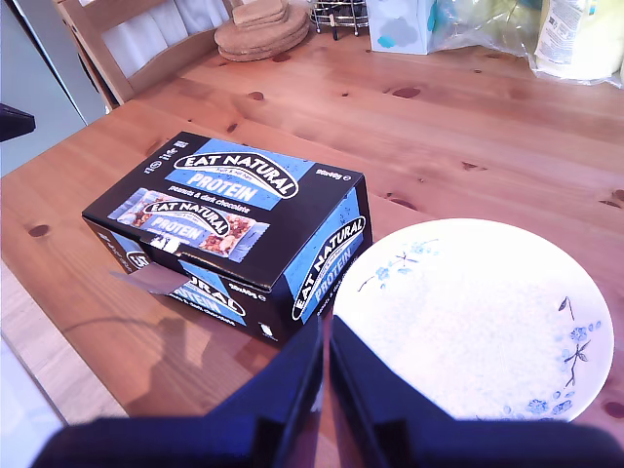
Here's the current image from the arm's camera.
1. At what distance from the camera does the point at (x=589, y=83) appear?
about 554 mm
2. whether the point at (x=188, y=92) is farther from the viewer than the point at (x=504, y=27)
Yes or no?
yes
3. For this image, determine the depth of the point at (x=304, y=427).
about 92 mm
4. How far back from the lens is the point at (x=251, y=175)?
about 410 mm
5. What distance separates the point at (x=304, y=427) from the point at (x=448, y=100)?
about 579 mm
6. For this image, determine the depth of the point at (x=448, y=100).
about 596 mm
